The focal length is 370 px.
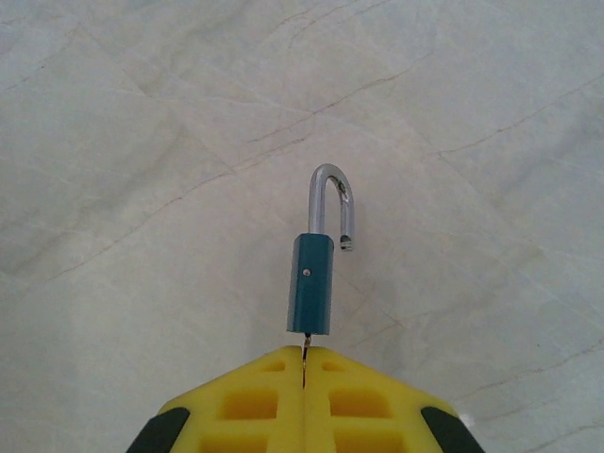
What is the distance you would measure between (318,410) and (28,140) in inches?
6.01

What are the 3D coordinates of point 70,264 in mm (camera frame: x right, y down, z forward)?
(-89, 14, 144)

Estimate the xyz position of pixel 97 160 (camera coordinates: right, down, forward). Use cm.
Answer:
(-7.8, -2.6, 14.4)

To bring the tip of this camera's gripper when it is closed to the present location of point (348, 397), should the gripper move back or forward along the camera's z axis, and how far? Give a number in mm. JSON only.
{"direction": "back", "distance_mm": 21}

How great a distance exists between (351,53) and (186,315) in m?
0.116

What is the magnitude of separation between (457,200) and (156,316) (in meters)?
0.120

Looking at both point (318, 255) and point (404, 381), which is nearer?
point (318, 255)

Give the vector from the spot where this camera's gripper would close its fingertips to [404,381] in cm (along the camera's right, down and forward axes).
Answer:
(3.7, 2.1, 4.2)

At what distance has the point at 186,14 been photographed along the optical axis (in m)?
0.141

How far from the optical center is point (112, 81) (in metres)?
0.143

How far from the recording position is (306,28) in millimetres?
137

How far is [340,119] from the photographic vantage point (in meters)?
0.136

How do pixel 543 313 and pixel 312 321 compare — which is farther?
pixel 543 313

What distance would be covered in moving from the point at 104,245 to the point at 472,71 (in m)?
0.153

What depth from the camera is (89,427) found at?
5.65 inches

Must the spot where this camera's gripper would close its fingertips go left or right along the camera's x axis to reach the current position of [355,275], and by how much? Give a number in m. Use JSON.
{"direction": "right", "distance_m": 0.020}

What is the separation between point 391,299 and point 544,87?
0.093 m

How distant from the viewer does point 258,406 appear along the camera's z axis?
0.239ft

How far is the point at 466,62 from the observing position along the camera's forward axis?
13.3cm

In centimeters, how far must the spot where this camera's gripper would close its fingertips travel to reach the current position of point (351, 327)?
4.7

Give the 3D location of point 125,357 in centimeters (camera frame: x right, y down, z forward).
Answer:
(-6.7, 5.0, 14.2)

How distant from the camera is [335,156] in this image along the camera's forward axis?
0.137 m

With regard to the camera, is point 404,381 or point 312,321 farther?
point 404,381

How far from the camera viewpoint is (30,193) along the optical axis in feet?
0.478
